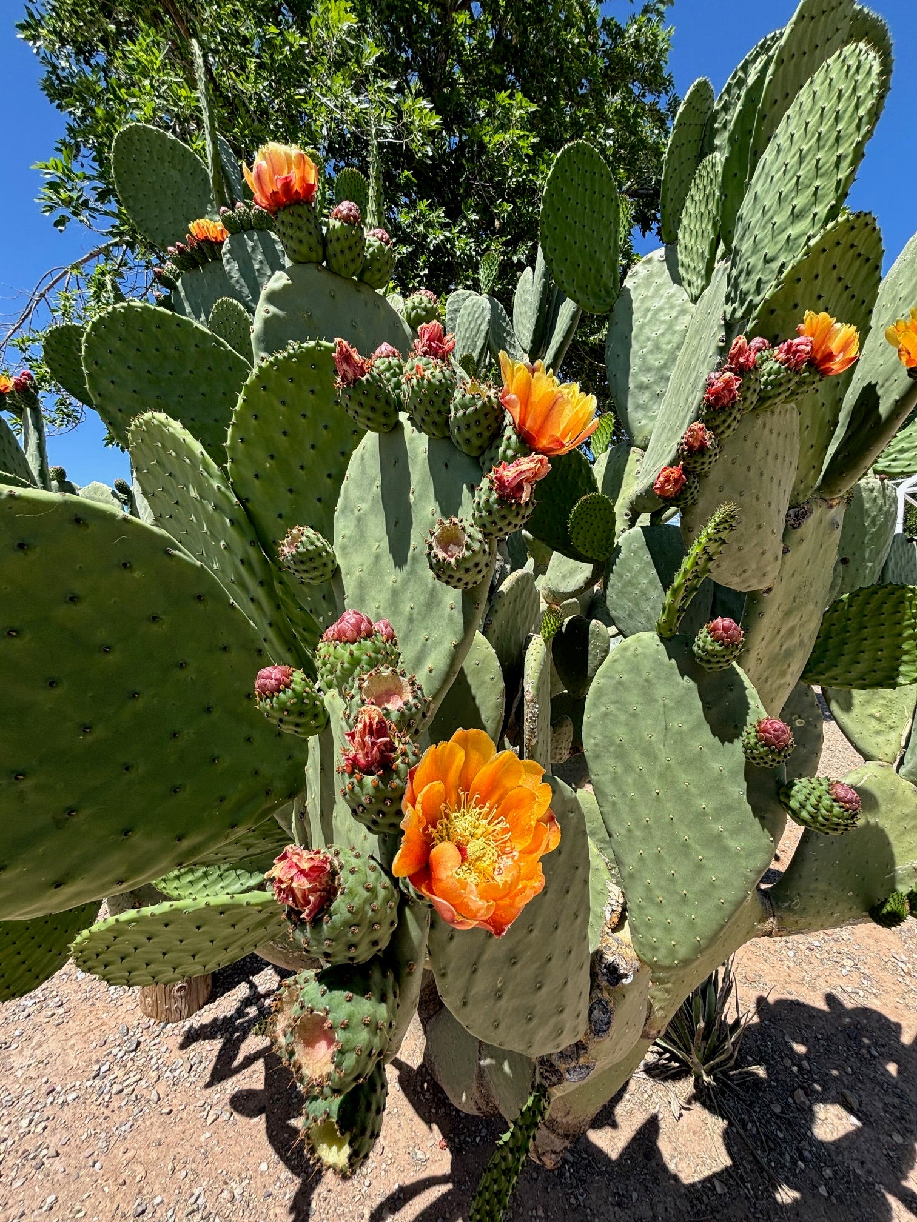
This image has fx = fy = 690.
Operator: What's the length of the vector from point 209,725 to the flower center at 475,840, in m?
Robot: Roughly 0.186 m.
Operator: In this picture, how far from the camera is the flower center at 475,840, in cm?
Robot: Somewhere near 30.5 cm.
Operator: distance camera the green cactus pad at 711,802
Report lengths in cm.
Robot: The green cactus pad at 711,802 sits about 57.8 cm away.
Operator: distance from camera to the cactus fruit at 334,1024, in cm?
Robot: The camera is 29.5 cm from the cactus fruit at 334,1024.
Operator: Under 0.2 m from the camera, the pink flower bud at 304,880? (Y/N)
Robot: N
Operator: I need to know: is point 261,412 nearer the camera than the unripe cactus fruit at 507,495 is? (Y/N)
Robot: N
